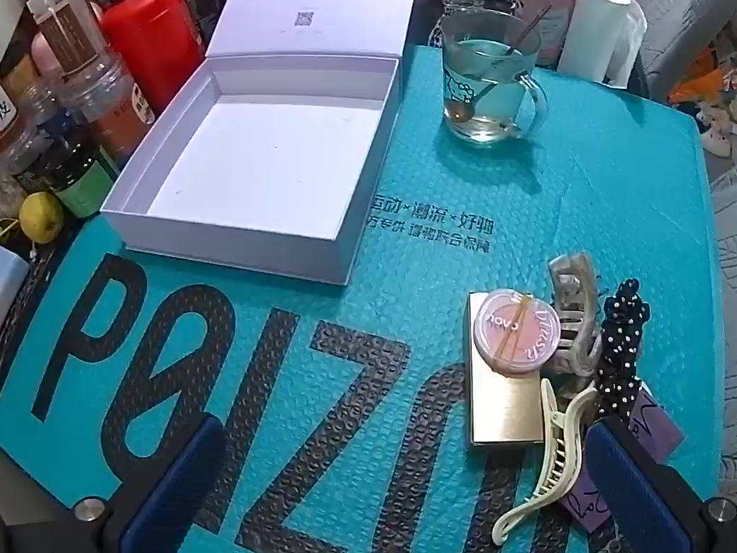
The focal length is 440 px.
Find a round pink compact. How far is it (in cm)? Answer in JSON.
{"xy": [514, 326], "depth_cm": 26.0}
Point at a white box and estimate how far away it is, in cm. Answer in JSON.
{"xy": [258, 170], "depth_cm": 38.5}
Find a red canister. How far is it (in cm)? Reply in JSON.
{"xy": [152, 29], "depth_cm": 34.3}
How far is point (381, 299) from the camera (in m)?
0.32
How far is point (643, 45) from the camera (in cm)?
52.4
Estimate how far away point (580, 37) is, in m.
0.41
